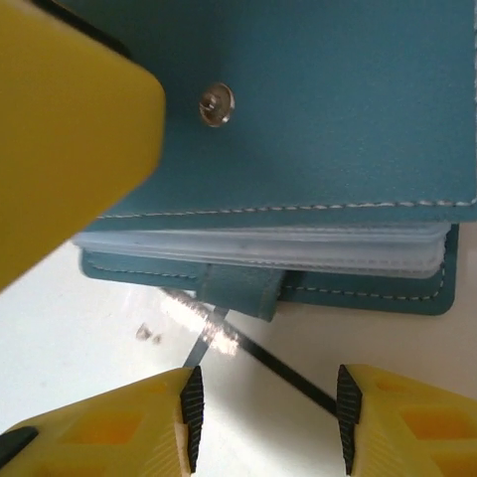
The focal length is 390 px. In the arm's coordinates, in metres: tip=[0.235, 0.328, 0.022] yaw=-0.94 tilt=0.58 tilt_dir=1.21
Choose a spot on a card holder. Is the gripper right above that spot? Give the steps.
Card holder: at (341, 119)
Spot straight below the gripper: (284, 372)
Error right in the picture ≈ 0.021 m
Error up in the picture ≈ 0.055 m
Picture right, in the arm's axes = (cos(yaw), sin(yaw)) = (cos(-0.94), sin(-0.94)) = (0.590, -0.808)
Picture up, in the arm's axes = (-sin(yaw), cos(yaw)) = (0.808, 0.590)
Move = error right × picture right + error up × picture up = 0.021 × (0.590, -0.808) + 0.055 × (0.808, 0.590) = (0.057, 0.015) m
Goal = tip + move = (0.235, 0.328) + (0.057, 0.015) = (0.292, 0.343) m
Distance to move = √(0.057² + 0.015²) = 0.059 m
Lined up (within 0.02 m)? 0.059 ≥ 0.02, so no
